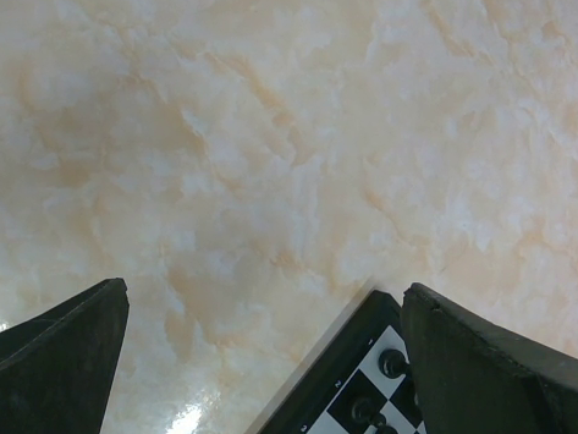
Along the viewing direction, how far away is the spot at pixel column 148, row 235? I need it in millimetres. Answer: Approximately 242 millimetres
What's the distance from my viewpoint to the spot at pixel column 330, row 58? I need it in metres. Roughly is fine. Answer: Approximately 0.30 metres
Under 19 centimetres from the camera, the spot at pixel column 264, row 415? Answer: Nope
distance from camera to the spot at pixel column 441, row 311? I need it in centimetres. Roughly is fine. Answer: Approximately 12 centimetres
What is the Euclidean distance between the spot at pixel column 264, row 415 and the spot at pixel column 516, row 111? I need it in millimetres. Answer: Approximately 286 millimetres
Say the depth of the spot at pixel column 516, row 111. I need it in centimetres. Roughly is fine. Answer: Approximately 37 centimetres
